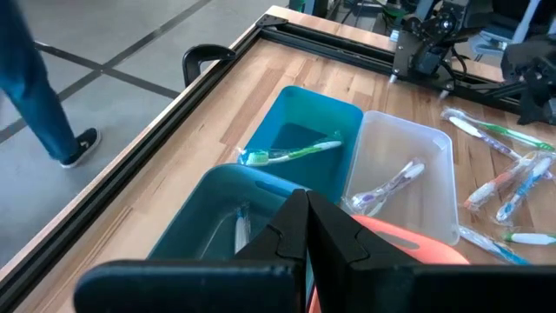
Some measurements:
Estimate depth: the dark grey bin near (221, 221). -> 33.8 cm
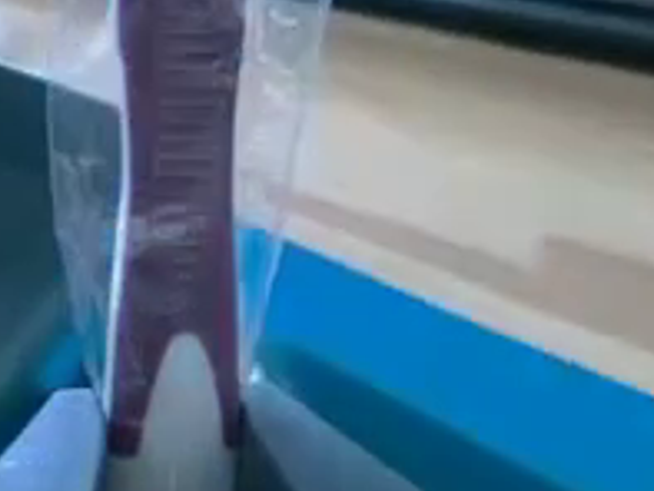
Estimate depth: the wrapped toothbrush near (177, 144). -> 9.7 cm
